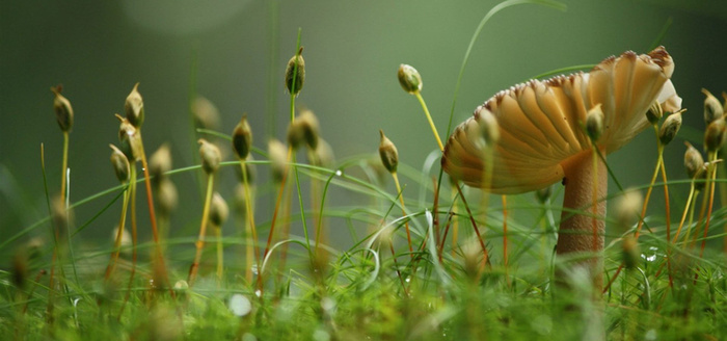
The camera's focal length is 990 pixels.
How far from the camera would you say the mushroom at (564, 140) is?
About 16 centimetres
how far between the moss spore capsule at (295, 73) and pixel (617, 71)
About 5 centimetres
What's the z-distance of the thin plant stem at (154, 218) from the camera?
About 17 centimetres
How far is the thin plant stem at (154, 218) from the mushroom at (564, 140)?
About 7 centimetres
